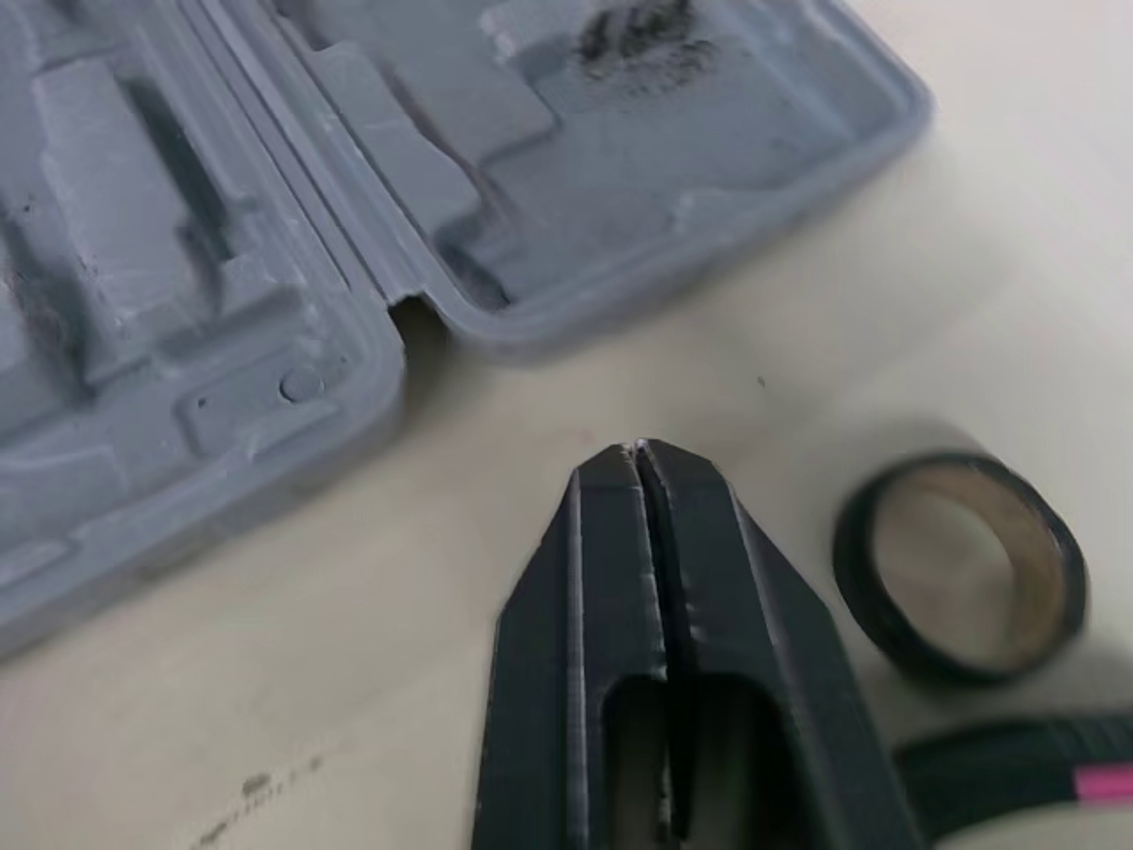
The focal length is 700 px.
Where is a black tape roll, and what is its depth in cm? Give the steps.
Location: (1048, 611)
Edge pixels: (873, 642), (1043, 500)
Size in the image = sqrt((1043 - 873)**2 + (642 - 500)**2) = 222 px
Physical size ~ 4.0 cm
Depth = focal length * physical size / size in the image = 700 * 4.0 / 222 = 12.6 cm
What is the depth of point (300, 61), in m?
0.139
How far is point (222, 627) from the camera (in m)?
0.114
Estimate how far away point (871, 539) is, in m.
0.121
